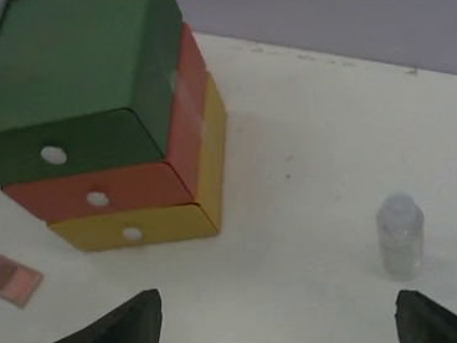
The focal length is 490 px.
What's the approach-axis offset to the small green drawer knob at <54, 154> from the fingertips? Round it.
roughly 10 in
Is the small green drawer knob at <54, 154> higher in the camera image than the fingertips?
yes
